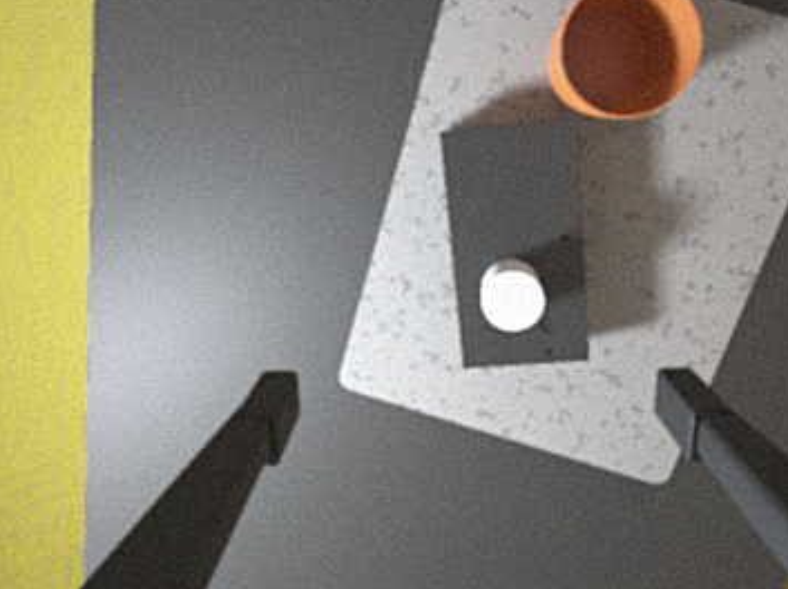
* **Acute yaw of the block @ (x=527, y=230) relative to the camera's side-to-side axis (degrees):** 83°
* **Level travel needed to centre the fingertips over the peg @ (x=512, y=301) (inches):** 3 inches
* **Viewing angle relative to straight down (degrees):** 19°
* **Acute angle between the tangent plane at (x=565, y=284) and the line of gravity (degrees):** 90°
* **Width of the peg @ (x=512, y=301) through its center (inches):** 2 inches
